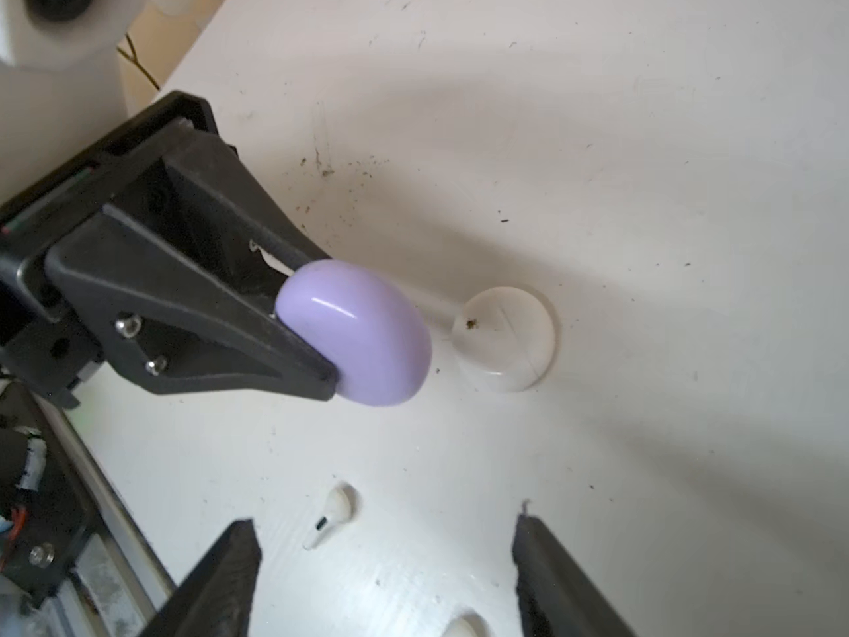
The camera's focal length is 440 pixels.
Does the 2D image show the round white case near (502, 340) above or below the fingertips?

above

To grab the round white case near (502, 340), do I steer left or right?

right

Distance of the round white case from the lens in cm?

22.3 centimeters

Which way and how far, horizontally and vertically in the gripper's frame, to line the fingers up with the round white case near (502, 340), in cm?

6.1 centimeters to the right; 3.1 centimeters down

